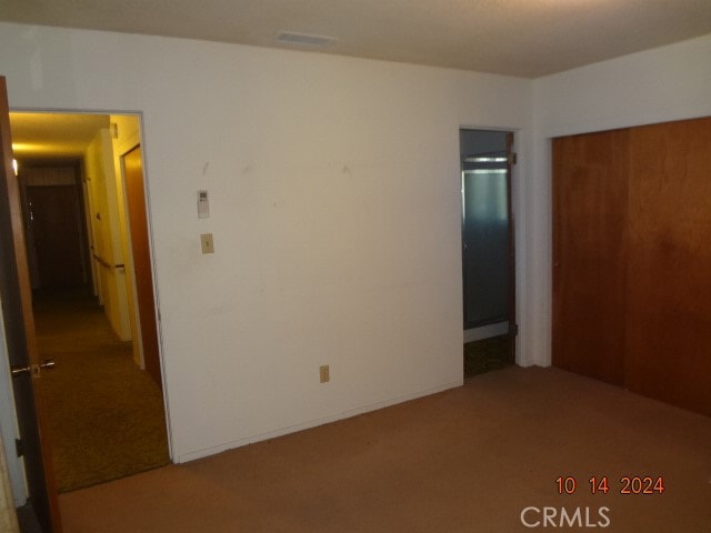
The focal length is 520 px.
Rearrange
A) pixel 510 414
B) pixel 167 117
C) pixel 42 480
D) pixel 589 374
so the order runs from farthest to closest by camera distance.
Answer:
pixel 589 374, pixel 510 414, pixel 167 117, pixel 42 480

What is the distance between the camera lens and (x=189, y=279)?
296 cm

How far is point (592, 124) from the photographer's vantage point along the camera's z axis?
385 centimetres

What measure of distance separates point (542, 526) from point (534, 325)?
2.30 meters

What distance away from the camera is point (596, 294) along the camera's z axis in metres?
4.04

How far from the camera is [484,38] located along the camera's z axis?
301 centimetres

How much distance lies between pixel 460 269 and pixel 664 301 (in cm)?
141

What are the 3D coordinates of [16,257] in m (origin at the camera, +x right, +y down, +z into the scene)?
(-1.30, -0.04, 1.99)

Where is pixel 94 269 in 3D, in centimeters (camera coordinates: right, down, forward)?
(-425, 5, 847)

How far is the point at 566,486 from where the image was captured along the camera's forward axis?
8.70 feet

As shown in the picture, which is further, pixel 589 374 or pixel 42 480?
pixel 589 374

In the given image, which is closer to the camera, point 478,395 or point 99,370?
point 478,395

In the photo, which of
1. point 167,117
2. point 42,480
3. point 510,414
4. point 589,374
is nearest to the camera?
point 42,480

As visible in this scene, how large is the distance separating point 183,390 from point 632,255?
10.5 feet

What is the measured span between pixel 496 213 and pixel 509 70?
173cm

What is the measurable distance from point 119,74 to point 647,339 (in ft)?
12.4

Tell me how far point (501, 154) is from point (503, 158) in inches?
2.1

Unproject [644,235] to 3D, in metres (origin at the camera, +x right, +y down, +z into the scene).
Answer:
(2.04, -0.22, 3.65)

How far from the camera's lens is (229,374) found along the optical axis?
3.13 m

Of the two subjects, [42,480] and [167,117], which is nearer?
[42,480]

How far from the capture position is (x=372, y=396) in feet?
12.0

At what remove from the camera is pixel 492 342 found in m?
5.24

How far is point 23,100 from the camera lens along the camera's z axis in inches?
97.7
